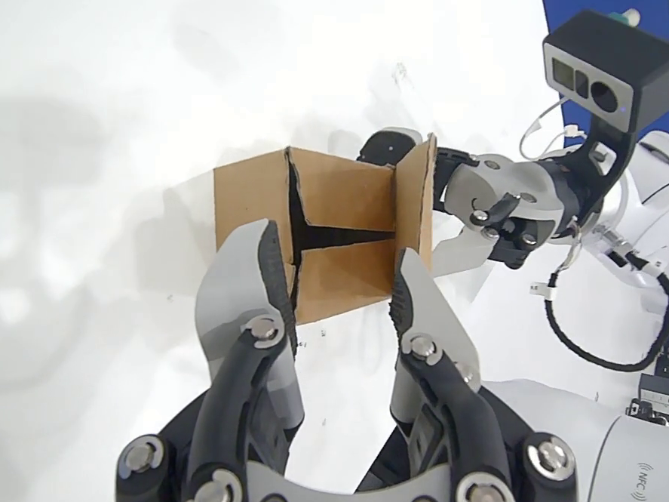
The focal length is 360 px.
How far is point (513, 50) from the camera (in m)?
0.490
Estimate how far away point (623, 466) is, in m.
0.353
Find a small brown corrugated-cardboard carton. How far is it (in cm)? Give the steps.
Pixel: (345, 217)
Endpoints: (323, 154), (335, 314)
Apparent span = √((335 − 323)² + (314 − 154)²) = 160 px
Actual span ≈ 7.8 cm
Distance = focal length × actual span / apparent span = 360 × 7.8 / 160 = 17.6 cm
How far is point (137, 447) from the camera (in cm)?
7.0
